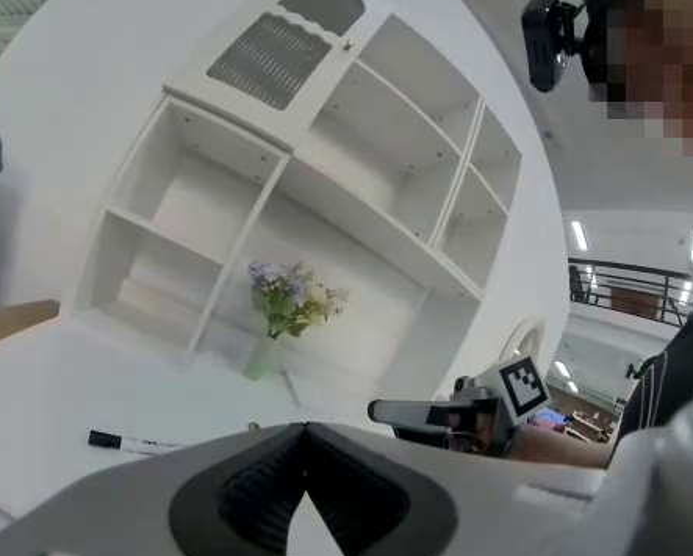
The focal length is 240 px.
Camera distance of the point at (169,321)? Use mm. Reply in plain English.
Seen from the camera, the point at (169,321) lies at a depth of 549mm.
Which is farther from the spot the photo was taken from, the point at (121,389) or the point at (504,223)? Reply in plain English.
Out of the point at (121,389) and the point at (504,223), the one further from the camera is the point at (504,223).
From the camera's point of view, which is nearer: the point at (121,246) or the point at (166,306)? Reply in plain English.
Of the point at (121,246) and the point at (166,306), the shallower in depth is the point at (121,246).
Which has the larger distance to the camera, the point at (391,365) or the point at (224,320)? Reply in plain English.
Of the point at (391,365) and the point at (224,320), the one with the larger depth is the point at (391,365).
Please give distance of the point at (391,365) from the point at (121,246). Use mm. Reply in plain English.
The distance of the point at (391,365) from the point at (121,246) is about 961mm.
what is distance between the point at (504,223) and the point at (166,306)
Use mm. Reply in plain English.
The distance of the point at (504,223) from the point at (166,306) is about 1118mm.
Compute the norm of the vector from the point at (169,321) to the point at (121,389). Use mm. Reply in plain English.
The direct distance between the point at (169,321) and the point at (121,389) works out to 355mm.
